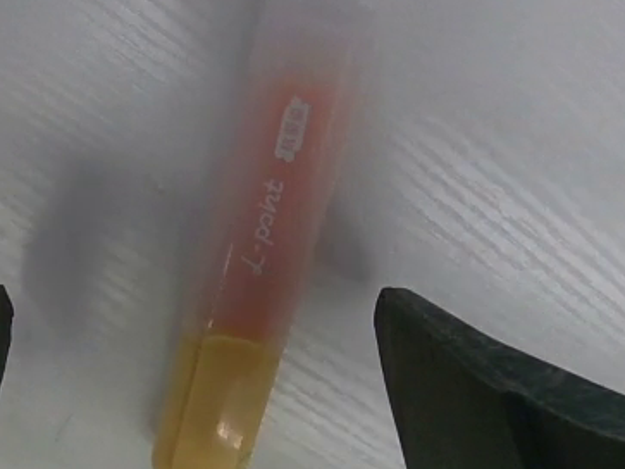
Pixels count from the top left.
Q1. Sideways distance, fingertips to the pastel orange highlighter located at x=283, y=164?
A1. I'd say 0.8 in right.

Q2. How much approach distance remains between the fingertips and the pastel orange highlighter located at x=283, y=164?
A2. Roughly 0.7 in ahead of the tips.

